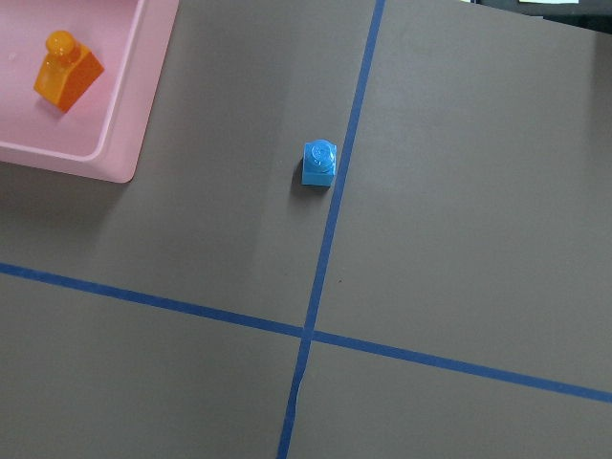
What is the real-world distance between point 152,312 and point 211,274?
66 mm

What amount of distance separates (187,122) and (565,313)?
1.431 ft

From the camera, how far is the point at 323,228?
453 mm

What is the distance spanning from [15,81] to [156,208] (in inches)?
8.03

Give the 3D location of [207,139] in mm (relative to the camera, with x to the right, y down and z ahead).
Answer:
(-105, -93, 462)

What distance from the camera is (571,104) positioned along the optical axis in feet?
1.611

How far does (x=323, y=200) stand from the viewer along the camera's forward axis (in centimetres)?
45.8

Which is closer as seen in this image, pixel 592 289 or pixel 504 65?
pixel 592 289

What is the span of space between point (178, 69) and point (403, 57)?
0.806 ft

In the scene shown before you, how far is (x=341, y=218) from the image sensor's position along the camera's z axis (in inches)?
17.93

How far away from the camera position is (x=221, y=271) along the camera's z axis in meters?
0.439

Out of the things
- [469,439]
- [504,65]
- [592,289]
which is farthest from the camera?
[504,65]

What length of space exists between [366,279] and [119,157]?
0.855ft

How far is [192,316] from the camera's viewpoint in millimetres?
430

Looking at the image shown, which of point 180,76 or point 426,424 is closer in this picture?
point 426,424

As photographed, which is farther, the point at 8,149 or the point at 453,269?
the point at 453,269

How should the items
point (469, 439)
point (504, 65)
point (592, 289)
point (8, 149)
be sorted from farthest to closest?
point (504, 65), point (592, 289), point (469, 439), point (8, 149)

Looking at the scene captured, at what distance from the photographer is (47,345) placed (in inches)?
16.47

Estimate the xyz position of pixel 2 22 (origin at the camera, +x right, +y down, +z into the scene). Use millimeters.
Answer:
(-328, -222, 472)

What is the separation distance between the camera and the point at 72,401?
41.1 centimetres

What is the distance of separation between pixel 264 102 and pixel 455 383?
0.347m

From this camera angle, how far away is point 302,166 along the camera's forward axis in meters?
0.463

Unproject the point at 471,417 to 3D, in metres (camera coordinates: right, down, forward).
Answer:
(0.159, 0.183, 0.428)
